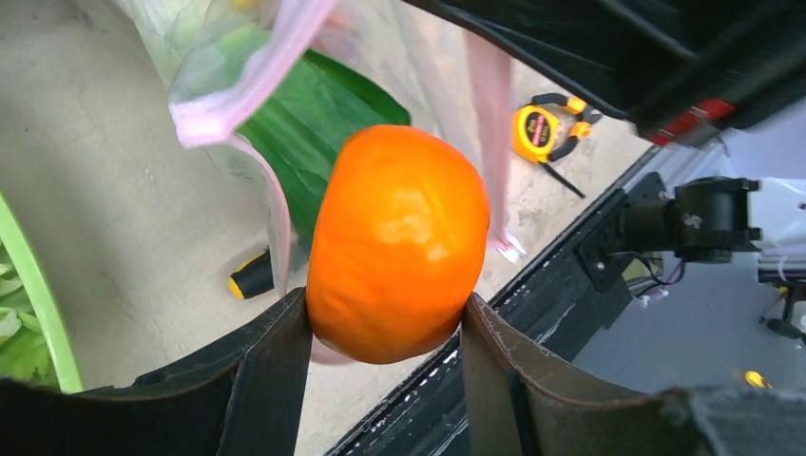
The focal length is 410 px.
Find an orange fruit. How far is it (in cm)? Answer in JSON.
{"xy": [398, 246], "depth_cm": 11.6}
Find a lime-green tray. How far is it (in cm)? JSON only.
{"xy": [15, 242], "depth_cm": 19.8}
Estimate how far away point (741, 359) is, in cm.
64.2
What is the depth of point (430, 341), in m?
0.127
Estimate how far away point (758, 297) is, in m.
0.680
